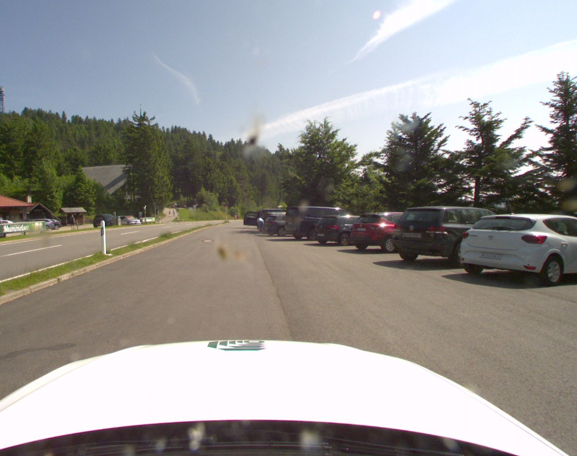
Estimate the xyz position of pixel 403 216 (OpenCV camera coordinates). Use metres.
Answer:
(3.38, -0.37, 11.39)

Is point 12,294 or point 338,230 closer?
point 12,294

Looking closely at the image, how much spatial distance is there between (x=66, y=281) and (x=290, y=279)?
5.05 m

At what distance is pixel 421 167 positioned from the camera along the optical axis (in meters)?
21.7

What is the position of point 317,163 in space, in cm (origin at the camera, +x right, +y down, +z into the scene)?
(214, -524, 2894)

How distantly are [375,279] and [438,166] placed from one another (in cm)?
1622

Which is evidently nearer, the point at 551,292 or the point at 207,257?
the point at 551,292

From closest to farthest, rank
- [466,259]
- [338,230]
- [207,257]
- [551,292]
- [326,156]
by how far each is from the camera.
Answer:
[551,292]
[466,259]
[207,257]
[338,230]
[326,156]

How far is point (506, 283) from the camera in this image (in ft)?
27.1

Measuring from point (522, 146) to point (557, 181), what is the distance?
240cm

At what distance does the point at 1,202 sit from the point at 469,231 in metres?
54.8

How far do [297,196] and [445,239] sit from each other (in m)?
22.7

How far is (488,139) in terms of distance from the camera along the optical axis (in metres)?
22.1

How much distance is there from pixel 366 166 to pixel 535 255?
76.9ft

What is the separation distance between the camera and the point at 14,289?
5.94 m

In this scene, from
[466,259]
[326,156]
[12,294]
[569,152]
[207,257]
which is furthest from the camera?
[326,156]

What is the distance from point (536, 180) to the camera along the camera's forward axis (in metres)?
20.6

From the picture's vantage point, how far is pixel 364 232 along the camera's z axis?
14208 mm

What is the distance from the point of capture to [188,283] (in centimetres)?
734

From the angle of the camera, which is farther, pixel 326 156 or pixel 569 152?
pixel 326 156

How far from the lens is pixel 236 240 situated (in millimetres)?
18820

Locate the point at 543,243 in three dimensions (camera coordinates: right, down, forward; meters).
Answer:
(5.08, 0.27, 8.15)

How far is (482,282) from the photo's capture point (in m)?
8.19
